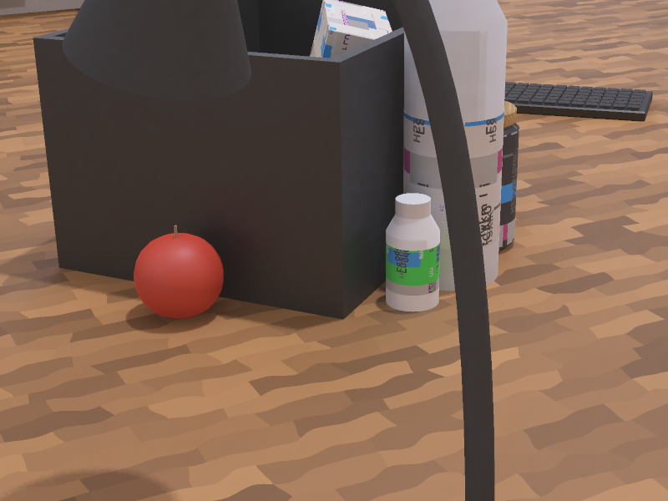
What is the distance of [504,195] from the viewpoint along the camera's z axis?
1.070m

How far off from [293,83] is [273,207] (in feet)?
0.362

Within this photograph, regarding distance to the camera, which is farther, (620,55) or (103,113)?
(620,55)

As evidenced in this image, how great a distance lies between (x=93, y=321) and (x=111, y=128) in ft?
0.565

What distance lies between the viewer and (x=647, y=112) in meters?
1.576

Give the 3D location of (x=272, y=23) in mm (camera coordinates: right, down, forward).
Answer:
(-72, -268, 1329)

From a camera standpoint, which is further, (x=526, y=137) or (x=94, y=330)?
(x=526, y=137)

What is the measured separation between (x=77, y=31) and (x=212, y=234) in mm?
389

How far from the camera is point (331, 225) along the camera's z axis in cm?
93.0

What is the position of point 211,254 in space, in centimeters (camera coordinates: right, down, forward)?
(-10.3, 0.3, 94.7)

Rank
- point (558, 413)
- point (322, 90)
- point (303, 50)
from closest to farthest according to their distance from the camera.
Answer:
point (558, 413) → point (322, 90) → point (303, 50)

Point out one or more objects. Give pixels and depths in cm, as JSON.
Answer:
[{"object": "bottle", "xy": [412, 255], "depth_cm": 95.0}]

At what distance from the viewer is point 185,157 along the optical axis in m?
0.970

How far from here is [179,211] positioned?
3.256 feet

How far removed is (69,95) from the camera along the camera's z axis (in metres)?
1.002

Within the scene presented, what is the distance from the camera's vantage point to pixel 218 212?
97.5cm

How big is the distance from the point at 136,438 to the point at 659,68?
1.342m

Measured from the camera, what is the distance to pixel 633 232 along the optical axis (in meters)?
1.140
